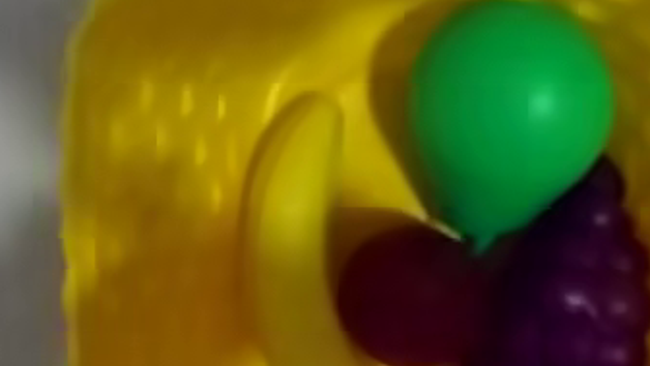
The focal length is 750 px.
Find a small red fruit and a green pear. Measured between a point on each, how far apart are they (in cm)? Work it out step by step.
Small red fruit: pixel (407, 295), depth ~ 24.2 cm
Green pear: pixel (505, 117), depth ~ 21.8 cm
Gap in the image plane ~ 6.2 cm
Depth gap = 24.2 - 21.8 = 2.4 cm
Distance = sqrt(gap in the image plane**2 + depth gap**2) = sqrt(6.2**2 + 2.4**2) = 6.6 cm
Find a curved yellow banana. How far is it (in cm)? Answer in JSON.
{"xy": [283, 301], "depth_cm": 25.1}
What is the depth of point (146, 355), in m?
0.20
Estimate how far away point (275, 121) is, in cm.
25.8
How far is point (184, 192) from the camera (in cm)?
21.9
